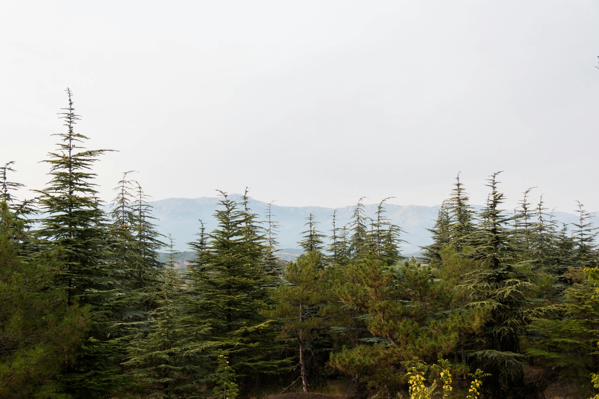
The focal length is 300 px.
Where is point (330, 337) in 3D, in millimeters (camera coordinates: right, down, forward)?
(2095, 9213, 20125)

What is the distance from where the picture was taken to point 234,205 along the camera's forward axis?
18.8m

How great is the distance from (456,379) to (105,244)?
15.4 meters

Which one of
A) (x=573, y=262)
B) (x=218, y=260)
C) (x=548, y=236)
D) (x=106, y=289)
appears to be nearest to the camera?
(x=106, y=289)

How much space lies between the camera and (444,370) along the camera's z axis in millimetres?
8430

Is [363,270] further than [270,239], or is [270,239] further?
[270,239]

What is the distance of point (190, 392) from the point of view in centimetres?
1355

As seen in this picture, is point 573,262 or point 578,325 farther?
point 573,262

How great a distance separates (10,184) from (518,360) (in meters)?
29.4

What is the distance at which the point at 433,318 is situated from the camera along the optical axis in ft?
47.1

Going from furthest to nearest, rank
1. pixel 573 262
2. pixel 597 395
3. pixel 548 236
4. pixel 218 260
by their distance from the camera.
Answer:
pixel 548 236
pixel 573 262
pixel 218 260
pixel 597 395

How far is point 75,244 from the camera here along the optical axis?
10828 millimetres

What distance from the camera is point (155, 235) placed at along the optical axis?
22906 mm

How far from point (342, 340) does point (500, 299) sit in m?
9.23

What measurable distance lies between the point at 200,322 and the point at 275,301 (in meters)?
4.29

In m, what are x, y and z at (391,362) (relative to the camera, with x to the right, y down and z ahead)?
(4.12, 7.30, 13.52)

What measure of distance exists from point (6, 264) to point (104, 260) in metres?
5.51

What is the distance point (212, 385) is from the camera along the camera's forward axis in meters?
15.6

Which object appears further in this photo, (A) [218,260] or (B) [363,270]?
(A) [218,260]

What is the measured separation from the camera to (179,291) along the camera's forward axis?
1816cm

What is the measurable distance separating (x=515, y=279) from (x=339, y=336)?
10.0m

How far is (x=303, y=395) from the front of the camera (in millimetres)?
16500

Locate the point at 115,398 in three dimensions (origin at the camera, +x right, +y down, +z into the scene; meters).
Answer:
(-7.57, 8.21, 12.44)
